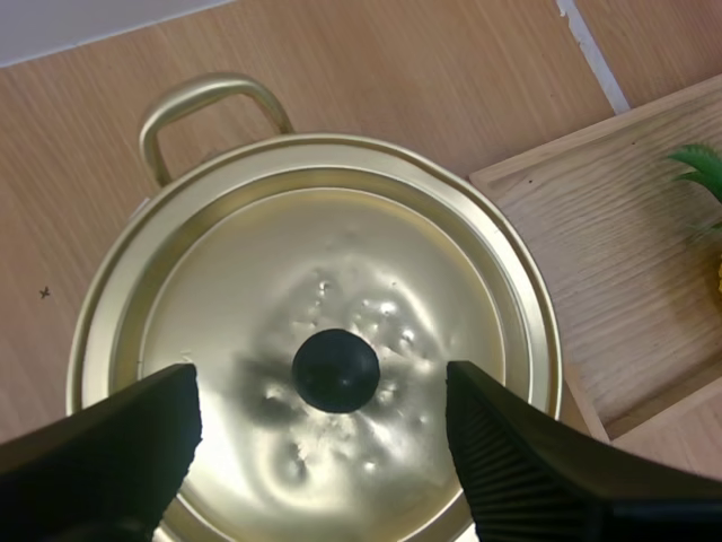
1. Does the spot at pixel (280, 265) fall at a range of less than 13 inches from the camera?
yes
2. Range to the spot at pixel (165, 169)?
6.2 inches
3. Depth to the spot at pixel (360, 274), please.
6.4 inches
